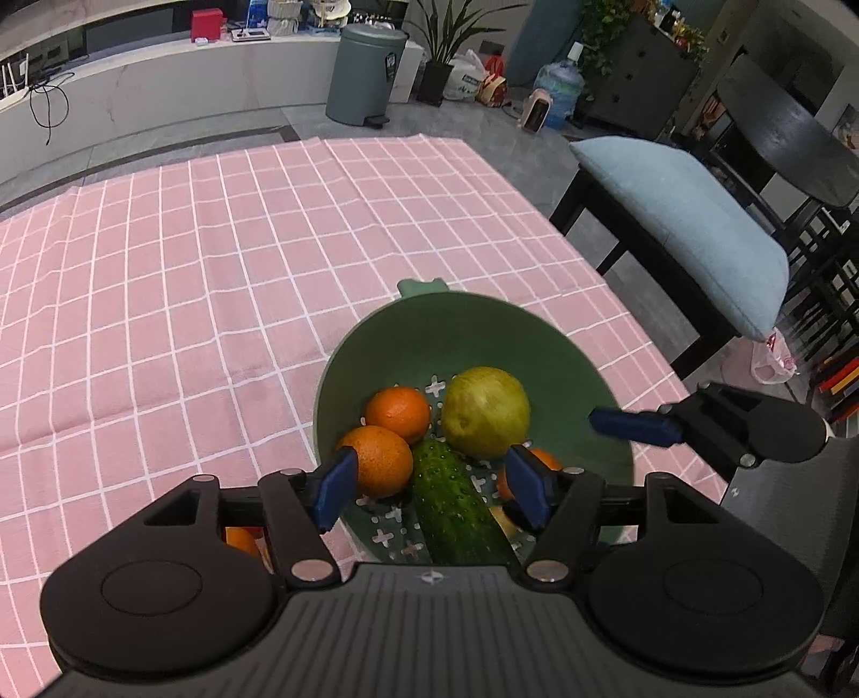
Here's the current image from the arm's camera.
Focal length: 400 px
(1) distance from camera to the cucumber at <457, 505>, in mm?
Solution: 186mm or so.
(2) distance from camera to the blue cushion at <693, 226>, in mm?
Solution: 486mm or so.
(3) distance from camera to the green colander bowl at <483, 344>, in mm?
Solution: 288mm or so.
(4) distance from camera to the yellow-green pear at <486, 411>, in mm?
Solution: 243mm or so.
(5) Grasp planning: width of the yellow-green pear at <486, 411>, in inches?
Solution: It measures about 2.3in.
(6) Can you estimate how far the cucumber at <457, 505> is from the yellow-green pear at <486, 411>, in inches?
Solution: Looks like 2.8in.
